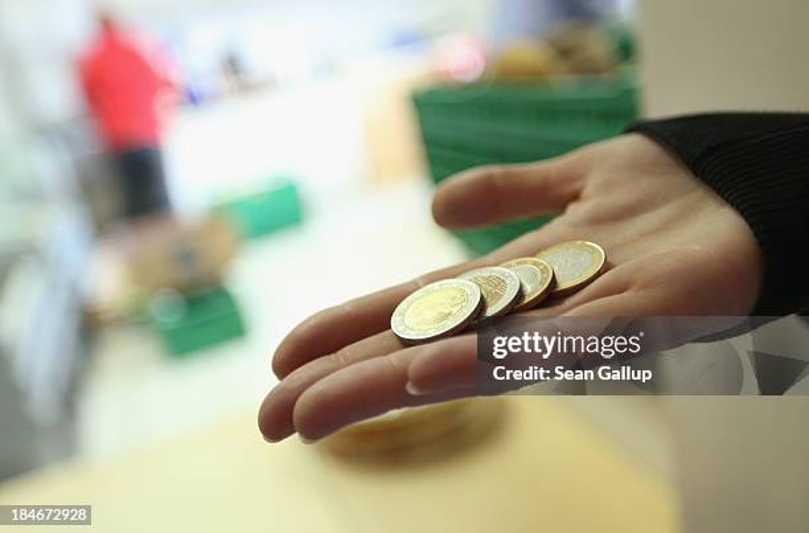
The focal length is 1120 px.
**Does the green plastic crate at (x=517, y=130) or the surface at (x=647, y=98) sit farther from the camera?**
The green plastic crate at (x=517, y=130).

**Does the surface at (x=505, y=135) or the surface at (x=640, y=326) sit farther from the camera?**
The surface at (x=505, y=135).

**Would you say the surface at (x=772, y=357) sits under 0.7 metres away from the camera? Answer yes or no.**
No.

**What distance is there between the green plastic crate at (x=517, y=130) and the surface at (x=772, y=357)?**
1.18 metres.

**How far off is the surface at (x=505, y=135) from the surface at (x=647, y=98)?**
0.58 metres.

